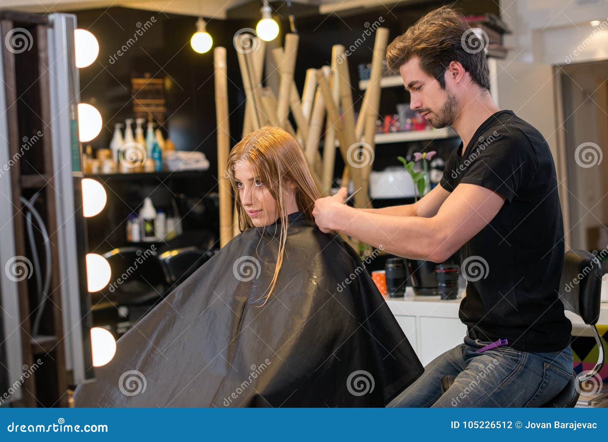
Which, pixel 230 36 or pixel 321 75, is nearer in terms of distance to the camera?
pixel 321 75

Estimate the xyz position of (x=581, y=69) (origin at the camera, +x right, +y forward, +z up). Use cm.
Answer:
(182, 405, 99)

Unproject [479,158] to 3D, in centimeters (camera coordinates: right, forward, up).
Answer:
(43, 150, 15)

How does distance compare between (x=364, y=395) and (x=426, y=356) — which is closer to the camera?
(x=364, y=395)

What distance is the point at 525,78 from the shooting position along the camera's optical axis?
12.3ft

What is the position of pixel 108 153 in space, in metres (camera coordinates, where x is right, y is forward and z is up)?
(-1.36, 4.29, 0.47)

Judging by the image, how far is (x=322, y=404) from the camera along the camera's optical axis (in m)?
1.48

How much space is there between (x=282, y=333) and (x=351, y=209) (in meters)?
0.36

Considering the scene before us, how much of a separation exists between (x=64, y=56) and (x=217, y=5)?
14.3 ft

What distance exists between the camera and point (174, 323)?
1705 millimetres

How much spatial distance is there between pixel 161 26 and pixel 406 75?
3396 millimetres

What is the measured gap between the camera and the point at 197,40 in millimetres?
3541

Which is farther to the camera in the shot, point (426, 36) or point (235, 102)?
point (235, 102)

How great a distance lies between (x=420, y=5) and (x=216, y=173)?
2.02 m

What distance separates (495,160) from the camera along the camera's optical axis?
1.47 meters

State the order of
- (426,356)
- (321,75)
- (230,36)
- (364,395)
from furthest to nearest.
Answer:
(230,36), (321,75), (426,356), (364,395)

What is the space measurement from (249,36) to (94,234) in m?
1.76

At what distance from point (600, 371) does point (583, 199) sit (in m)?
2.06

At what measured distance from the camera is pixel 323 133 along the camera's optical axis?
4.44m

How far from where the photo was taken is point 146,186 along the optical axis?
4582 mm

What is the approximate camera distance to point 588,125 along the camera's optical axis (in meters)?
4.10

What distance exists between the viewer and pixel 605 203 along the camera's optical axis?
407 centimetres

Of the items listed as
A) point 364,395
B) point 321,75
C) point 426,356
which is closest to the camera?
point 364,395
